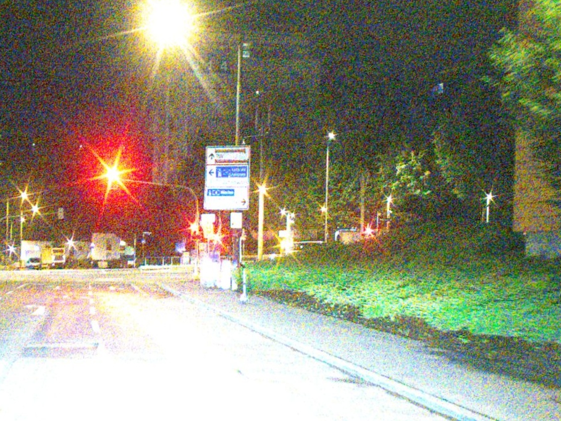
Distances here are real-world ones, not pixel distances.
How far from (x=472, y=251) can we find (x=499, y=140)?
37.9 meters

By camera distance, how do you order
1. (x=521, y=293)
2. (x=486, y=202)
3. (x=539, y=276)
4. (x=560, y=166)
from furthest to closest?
(x=486, y=202)
(x=539, y=276)
(x=521, y=293)
(x=560, y=166)

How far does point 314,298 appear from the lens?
29322mm

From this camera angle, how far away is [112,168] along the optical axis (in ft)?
187

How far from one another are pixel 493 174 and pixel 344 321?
132ft

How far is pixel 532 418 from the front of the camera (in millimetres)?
9913

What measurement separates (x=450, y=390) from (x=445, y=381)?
94 centimetres

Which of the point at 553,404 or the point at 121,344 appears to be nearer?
the point at 553,404

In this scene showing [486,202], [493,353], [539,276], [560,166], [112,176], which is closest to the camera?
[560,166]

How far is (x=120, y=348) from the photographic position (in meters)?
16.0

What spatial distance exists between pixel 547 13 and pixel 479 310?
7.04 m

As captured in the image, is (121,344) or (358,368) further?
(121,344)

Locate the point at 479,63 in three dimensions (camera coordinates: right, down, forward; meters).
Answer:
(12.05, -8.50, 62.94)

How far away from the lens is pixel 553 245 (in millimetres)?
22275

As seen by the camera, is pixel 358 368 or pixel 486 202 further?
pixel 486 202

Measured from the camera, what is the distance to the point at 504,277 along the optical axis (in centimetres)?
1981

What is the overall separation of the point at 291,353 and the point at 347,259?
53.8 ft

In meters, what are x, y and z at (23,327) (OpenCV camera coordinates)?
(-5.10, 2.22, 19.39)

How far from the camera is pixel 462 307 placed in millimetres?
18690

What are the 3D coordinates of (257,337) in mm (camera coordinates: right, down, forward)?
(-455, 2380, 19557)

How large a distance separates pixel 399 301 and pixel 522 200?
145 inches

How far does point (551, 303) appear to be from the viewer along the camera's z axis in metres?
15.9

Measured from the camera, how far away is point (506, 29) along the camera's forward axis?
12.8 metres
